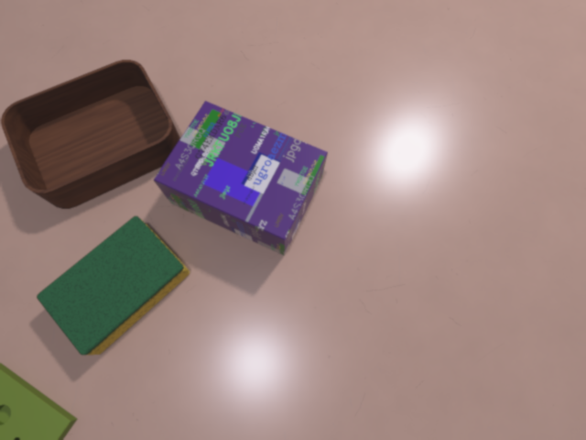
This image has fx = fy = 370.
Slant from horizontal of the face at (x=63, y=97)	90°
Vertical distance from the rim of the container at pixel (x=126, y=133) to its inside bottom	3.5 centimetres
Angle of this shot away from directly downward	19°
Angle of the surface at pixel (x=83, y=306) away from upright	90°
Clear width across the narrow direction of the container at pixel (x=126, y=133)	9.6 centimetres
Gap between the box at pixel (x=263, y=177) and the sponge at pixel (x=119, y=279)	2.9 centimetres
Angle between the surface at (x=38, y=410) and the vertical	90°
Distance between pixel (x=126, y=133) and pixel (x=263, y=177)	16.4 centimetres
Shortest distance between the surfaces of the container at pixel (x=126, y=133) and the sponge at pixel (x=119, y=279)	4.8 centimetres
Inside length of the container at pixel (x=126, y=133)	12.9 centimetres
